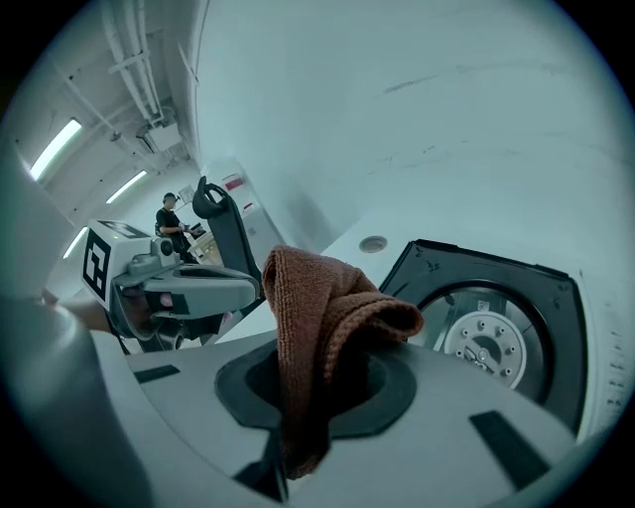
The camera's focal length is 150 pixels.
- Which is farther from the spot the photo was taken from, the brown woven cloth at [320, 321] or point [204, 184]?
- point [204, 184]
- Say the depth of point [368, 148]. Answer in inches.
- 12.2 in
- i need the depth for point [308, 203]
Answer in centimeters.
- 65.8 cm
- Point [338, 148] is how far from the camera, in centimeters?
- 36.7 cm
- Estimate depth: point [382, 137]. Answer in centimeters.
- 26.8 cm
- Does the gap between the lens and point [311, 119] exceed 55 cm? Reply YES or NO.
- NO
